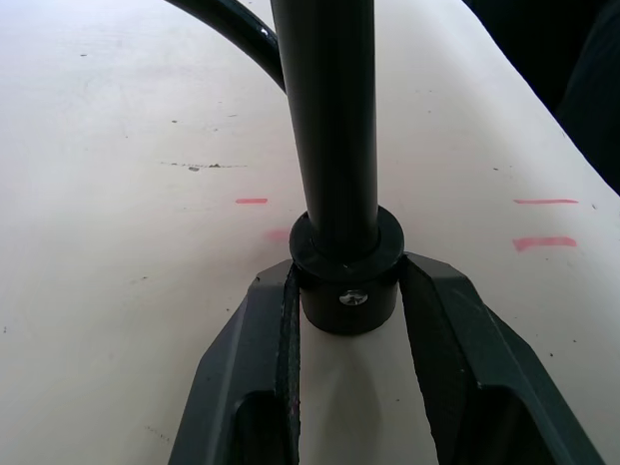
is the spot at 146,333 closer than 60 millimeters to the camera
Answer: no
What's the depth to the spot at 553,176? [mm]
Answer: 150
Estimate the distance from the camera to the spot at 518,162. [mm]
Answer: 156
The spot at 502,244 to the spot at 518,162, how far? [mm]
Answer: 48
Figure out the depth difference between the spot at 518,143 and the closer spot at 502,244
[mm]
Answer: 38
